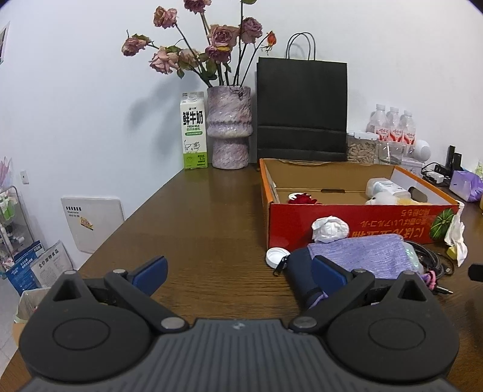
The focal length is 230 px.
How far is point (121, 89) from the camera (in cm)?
68.5
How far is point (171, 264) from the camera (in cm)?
26.4
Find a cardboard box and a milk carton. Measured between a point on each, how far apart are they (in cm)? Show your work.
Cardboard box: pixel (337, 184), depth ≈ 46.5 cm
Milk carton: pixel (193, 118), depth ≈ 61.4 cm
Offset in the image plane ≈ 40.4 cm
Depth offset = 61.4 - 46.5 = 14.9 cm
Total distance = √(offset in the image plane² + depth offset²) = √(40.4² + 14.9²) = 43.1 cm
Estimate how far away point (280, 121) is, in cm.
58.1
